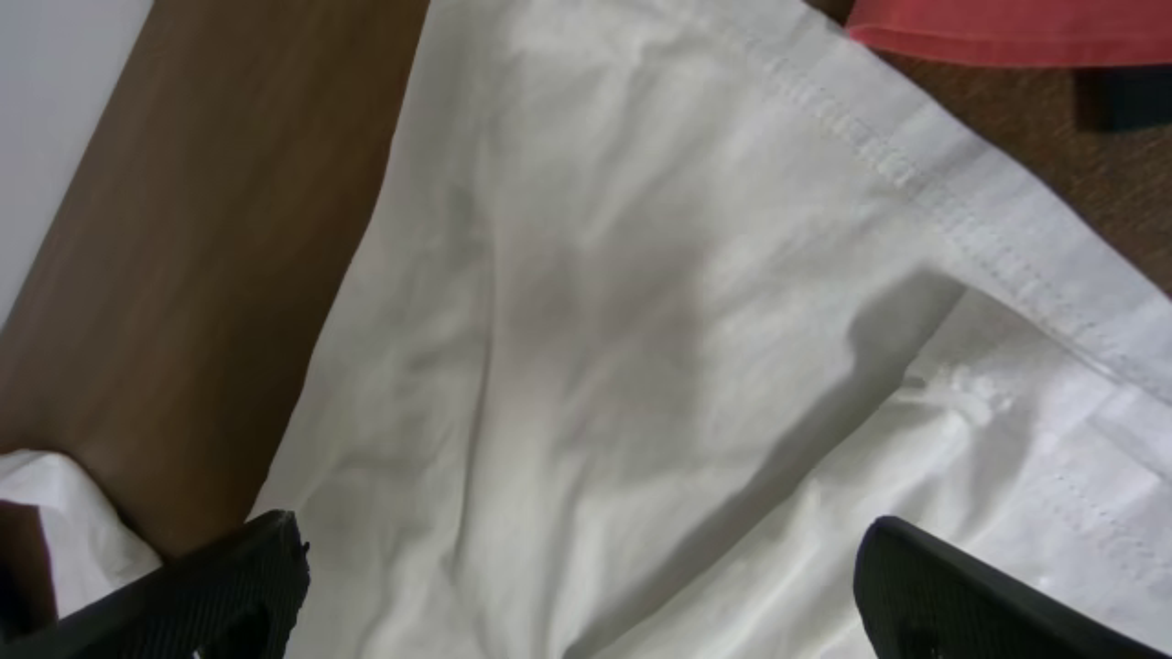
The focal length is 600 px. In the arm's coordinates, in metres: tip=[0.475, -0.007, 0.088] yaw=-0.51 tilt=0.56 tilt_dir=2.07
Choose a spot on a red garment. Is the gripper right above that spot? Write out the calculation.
Red garment: at (991, 33)
Where the gripper would land: (733, 405)
Gap right in the image ≈ 0.057 m
Gap up in the image ≈ 0.095 m
Image right, in the arm's axes = (cos(yaw), sin(yaw)) = (cos(-0.51), sin(-0.51)) = (0.873, -0.488)
Image up, in the arm's axes = (-sin(yaw), cos(yaw)) = (0.488, 0.873)
Move = gap right · image right + gap up · image up = 0.057 · (0.873, -0.488) + 0.095 · (0.488, 0.873) = (0.096, 0.055) m
Target = tip + move = (0.475, -0.007) + (0.096, 0.055) = (0.571, 0.048) m
Distance to move = √(0.096² + 0.055²) = 0.111 m
Lined up (within 0.02 m)? 0.111 ≥ 0.02, so no
